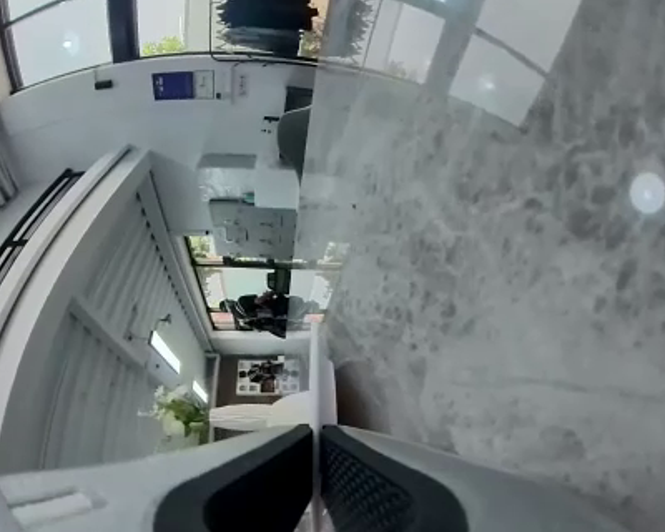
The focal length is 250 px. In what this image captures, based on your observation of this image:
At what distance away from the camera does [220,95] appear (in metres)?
2.39

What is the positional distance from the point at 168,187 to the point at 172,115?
97.7 centimetres

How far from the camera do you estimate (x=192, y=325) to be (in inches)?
190.67

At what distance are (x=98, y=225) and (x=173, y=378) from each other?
301.0 centimetres

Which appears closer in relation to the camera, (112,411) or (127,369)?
(112,411)

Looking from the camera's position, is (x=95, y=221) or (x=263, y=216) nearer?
(x=95, y=221)

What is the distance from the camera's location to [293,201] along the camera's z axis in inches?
117.08

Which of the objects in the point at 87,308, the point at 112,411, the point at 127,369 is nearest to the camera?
the point at 87,308

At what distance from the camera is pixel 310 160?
1.138 feet

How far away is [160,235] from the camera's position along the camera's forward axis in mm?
3481

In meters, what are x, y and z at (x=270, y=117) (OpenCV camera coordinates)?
(-0.671, -1.679, 2.634)

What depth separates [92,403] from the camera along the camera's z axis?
1691 mm

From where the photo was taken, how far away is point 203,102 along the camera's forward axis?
2.40 metres

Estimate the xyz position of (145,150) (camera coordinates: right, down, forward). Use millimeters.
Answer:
(-2261, -1509, 2598)

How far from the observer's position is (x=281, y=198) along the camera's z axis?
2.92 metres

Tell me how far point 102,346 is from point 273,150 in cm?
297.1

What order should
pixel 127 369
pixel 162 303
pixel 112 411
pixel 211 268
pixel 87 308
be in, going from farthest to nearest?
pixel 211 268, pixel 162 303, pixel 127 369, pixel 112 411, pixel 87 308

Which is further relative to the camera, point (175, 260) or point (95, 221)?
point (175, 260)

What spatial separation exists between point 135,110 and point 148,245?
6.238 ft

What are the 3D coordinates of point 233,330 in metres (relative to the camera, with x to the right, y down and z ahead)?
(-2.129, 1.341, 5.040)

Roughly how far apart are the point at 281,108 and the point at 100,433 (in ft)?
13.33

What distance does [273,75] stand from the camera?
2.35m

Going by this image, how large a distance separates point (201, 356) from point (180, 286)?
1.97 m
